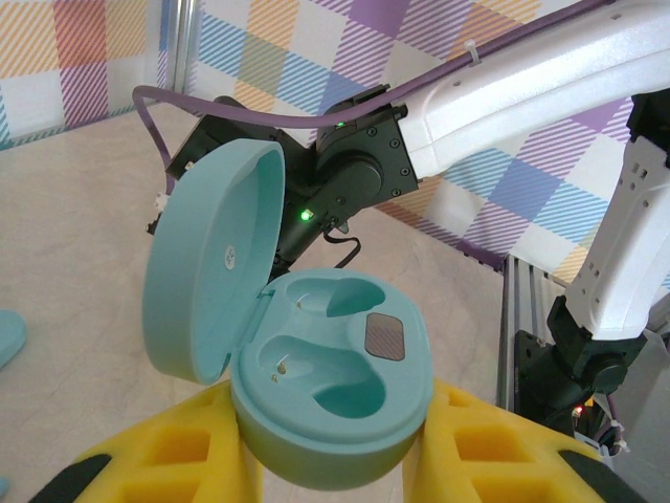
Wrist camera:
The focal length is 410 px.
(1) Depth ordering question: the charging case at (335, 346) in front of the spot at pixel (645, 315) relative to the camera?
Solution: Yep
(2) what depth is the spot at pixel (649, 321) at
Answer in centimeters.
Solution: About 71 cm
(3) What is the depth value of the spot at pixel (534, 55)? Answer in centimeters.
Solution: About 24 cm
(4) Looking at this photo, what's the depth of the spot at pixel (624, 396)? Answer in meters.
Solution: About 0.56 m
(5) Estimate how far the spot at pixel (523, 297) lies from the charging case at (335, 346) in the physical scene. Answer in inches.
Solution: About 27 in
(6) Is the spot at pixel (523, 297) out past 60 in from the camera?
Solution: Nope
